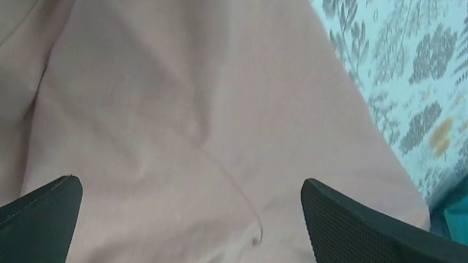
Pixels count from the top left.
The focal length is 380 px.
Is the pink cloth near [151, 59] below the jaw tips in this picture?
No.
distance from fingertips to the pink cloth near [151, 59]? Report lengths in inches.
Approx. 2.5 inches.
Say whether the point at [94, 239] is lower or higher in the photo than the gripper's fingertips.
Lower.
